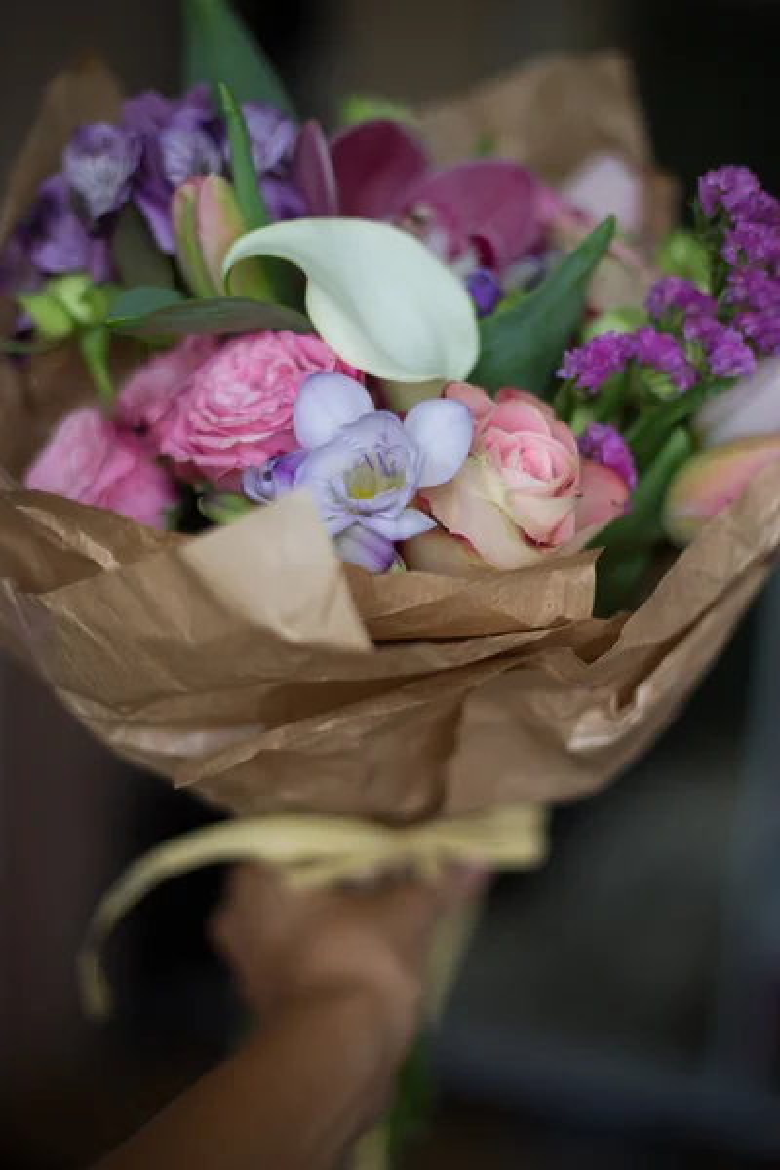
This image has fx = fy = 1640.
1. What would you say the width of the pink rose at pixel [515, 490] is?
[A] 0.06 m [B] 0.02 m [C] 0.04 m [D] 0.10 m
A
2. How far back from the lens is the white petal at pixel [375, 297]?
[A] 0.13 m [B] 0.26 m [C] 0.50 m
C
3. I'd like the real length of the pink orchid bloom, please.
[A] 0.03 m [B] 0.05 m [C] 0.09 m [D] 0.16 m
C
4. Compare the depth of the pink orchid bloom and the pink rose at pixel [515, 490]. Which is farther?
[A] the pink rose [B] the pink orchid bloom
B
